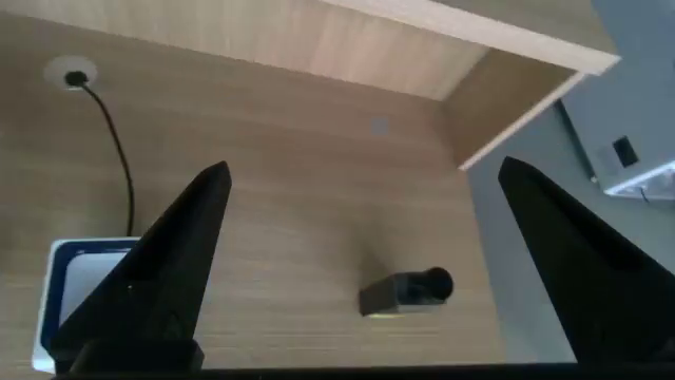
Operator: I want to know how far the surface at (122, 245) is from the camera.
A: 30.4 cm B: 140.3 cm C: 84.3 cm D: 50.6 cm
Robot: A
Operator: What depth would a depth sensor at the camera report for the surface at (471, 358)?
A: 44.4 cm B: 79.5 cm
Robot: A
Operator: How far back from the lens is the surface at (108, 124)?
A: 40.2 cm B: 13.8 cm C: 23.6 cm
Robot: A
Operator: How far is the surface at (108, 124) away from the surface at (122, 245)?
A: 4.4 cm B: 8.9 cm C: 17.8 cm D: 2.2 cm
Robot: C
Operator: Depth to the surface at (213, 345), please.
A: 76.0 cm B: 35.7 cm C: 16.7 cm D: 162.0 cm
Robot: B
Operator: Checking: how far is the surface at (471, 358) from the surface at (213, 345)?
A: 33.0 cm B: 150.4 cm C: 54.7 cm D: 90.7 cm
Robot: A
